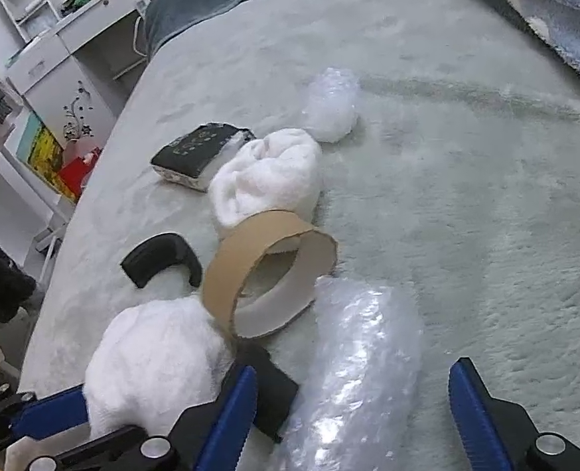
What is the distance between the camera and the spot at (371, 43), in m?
I'd estimate 0.343 m.
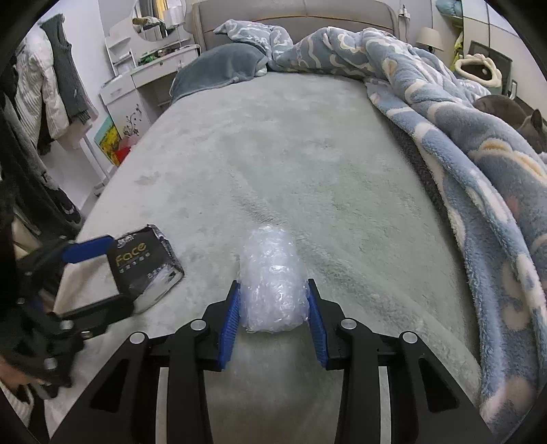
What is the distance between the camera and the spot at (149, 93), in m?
I'd estimate 1.135 m.
